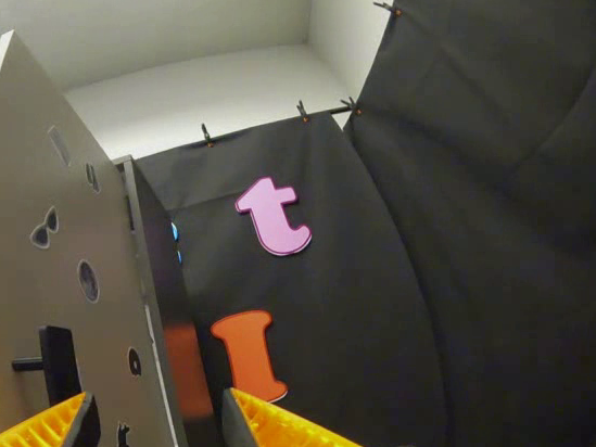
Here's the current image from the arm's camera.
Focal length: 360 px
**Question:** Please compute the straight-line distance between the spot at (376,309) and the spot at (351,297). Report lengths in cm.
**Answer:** Just about 7.7 cm.

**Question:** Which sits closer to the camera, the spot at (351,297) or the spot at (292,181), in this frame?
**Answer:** Looks like the spot at (351,297).

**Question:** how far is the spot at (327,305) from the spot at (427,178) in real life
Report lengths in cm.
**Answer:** Just about 45.6 cm.

